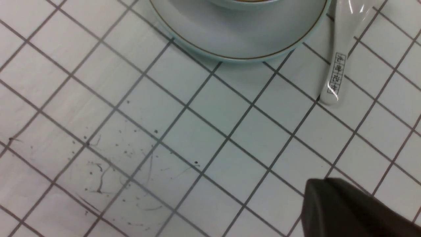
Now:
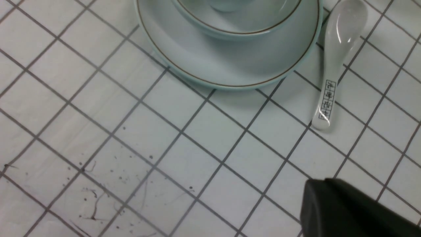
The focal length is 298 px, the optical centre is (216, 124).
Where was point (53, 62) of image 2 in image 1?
[54, 33]
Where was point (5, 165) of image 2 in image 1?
[10, 138]
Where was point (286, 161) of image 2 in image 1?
[293, 136]
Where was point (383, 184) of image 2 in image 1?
[391, 160]
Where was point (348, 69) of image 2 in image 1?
[358, 41]
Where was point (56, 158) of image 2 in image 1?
[60, 132]
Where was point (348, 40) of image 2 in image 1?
[360, 11]
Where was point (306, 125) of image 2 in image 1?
[314, 99]
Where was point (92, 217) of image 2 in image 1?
[98, 190]
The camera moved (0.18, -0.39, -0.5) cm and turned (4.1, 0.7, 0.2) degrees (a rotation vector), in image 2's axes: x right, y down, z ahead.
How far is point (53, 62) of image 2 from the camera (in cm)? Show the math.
Match in image 1: (54, 33)
Lens distortion: small
Without the rotation = (54, 33) rotated by (-4.1, -0.7, -0.2) degrees = (52, 56)
Disparity in y = 56 - 62 = -6 px, too small to triangulate
Depth ≈ 27.1 cm
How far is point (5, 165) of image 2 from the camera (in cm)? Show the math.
Match in image 1: (10, 138)
Lens distortion: small
Without the rotation = (10, 138) rotated by (-4.1, -0.7, -0.2) degrees = (3, 160)
Disparity in y = 160 - 165 = -5 px, too small to triangulate
Depth ≈ 25.0 cm
